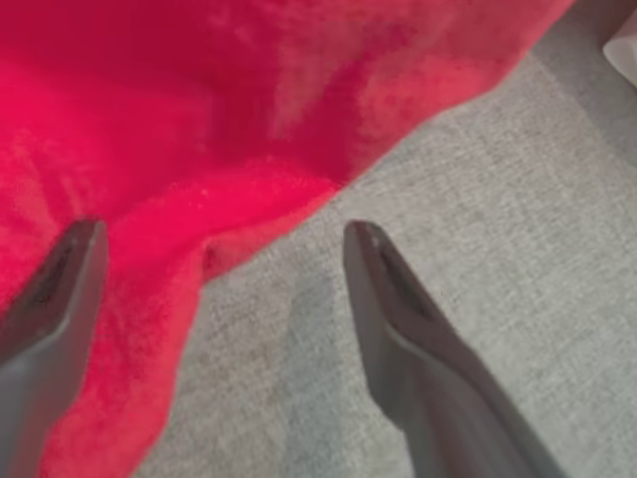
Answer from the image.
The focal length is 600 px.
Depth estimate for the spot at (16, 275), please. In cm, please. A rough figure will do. It's about 9 centimeters away.
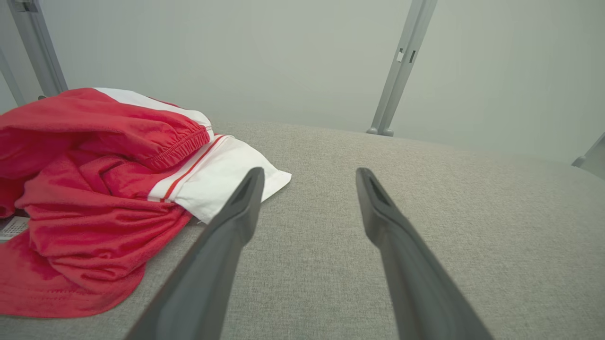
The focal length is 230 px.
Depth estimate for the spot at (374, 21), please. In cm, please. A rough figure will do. It's about 52 centimeters away.
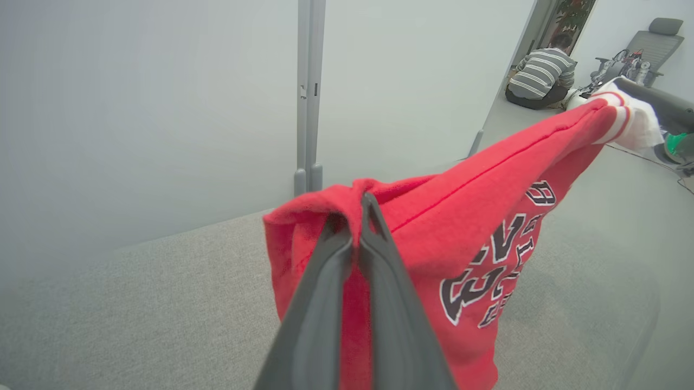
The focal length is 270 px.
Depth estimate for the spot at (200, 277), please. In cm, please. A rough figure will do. It's about 33 centimeters away.
